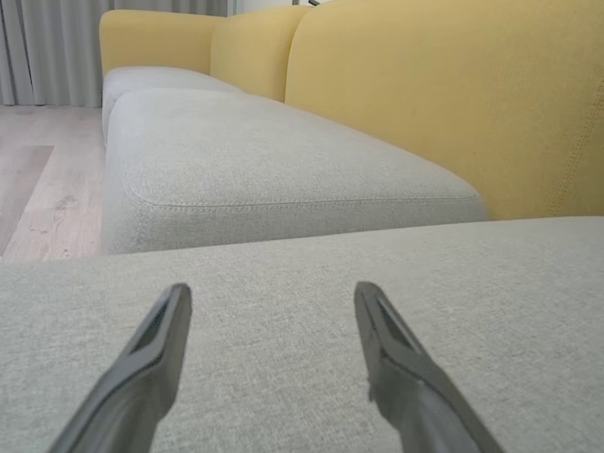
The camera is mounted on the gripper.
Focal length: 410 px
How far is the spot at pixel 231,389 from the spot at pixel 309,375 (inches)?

approx. 1.2 in

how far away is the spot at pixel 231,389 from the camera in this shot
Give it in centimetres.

approx. 14.3 cm

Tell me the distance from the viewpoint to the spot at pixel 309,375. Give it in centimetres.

approx. 15.5 cm

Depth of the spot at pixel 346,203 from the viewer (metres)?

approx. 0.543 m

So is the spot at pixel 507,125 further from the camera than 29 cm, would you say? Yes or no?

yes

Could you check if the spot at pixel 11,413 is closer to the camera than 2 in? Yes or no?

no

